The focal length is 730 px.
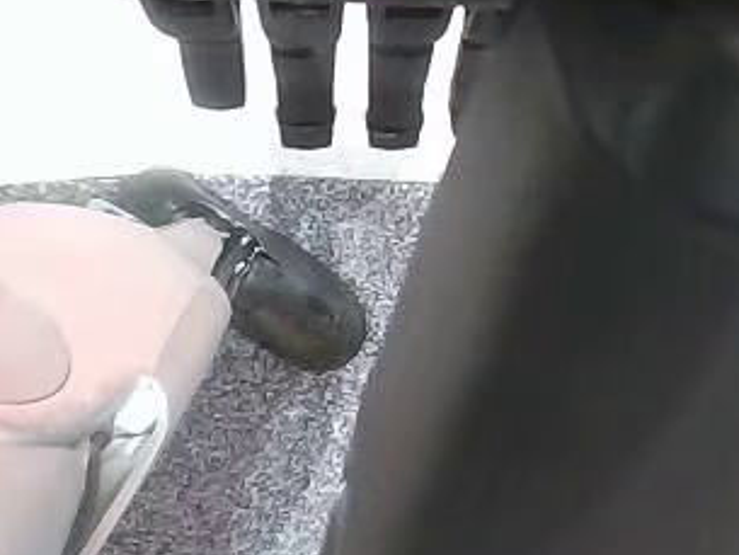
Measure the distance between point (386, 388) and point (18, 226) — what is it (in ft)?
0.604

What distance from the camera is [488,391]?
0.068m

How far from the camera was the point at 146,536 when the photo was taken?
1.671 feet

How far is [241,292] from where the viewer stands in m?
0.473

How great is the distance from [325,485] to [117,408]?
0.352 meters

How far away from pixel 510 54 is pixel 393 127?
134 mm

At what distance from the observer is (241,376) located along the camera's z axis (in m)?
0.513

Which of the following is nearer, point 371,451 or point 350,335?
point 371,451

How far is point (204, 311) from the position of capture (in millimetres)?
296

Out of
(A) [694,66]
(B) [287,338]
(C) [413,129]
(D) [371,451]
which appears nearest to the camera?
(A) [694,66]

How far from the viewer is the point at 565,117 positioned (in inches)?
2.29

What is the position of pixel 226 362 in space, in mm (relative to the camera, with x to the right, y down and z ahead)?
(-98, 57, 510)

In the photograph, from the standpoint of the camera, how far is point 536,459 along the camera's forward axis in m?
0.068

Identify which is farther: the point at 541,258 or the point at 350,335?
the point at 350,335

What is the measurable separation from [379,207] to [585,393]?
46.4 cm

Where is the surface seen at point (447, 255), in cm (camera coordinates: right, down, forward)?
(0.7, -0.2, 7.2)

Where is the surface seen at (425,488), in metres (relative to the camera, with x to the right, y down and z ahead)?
(0.005, 0.020, 0.075)

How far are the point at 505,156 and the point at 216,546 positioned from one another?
0.507 m

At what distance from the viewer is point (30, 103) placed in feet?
1.535

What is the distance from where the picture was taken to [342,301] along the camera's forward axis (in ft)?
1.668

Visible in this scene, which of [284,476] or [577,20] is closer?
[577,20]

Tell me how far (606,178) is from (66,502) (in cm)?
15.5

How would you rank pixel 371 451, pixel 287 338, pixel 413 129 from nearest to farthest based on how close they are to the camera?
pixel 371 451
pixel 413 129
pixel 287 338
